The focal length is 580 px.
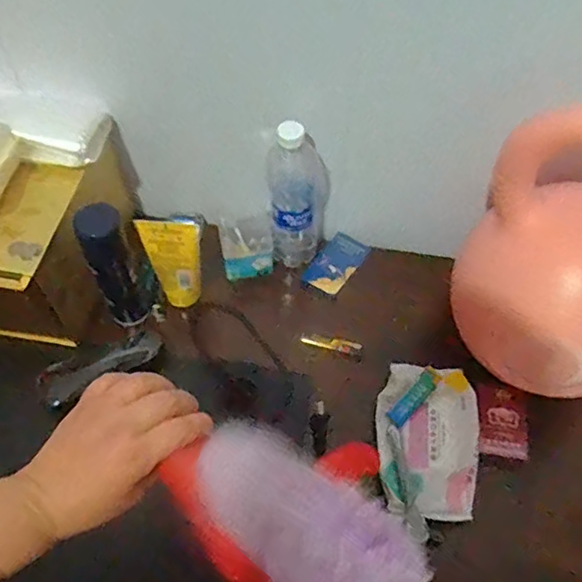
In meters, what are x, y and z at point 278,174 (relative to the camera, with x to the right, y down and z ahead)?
(-0.015, -0.140, 0.705)

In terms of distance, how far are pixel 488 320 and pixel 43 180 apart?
0.544 m

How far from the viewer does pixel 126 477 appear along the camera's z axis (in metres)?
0.421

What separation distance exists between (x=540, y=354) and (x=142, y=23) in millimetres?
581

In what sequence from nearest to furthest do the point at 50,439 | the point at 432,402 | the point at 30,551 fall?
the point at 30,551 < the point at 50,439 < the point at 432,402

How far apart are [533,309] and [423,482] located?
0.221 meters

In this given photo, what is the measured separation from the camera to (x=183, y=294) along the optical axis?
2.518ft

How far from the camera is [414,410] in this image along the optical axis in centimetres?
68.9

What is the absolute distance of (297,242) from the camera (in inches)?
32.38

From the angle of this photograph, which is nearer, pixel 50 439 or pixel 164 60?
pixel 50 439

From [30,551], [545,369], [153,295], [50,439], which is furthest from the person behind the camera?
[153,295]

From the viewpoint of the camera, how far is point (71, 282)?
2.402 ft

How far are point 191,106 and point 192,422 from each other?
1.541 feet

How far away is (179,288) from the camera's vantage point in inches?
29.79

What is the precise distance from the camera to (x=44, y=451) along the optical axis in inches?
17.28

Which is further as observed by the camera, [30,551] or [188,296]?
[188,296]

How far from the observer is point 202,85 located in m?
0.738

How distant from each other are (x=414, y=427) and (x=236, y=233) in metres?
0.351

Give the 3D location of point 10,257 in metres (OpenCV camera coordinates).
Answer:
(-0.303, -0.036, 0.630)

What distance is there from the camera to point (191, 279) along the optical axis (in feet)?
2.461

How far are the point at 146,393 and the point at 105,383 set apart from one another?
1.41 inches

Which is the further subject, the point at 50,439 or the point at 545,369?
the point at 545,369

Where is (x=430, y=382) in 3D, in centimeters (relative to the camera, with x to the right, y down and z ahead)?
(16.6, 10.9, 69.6)
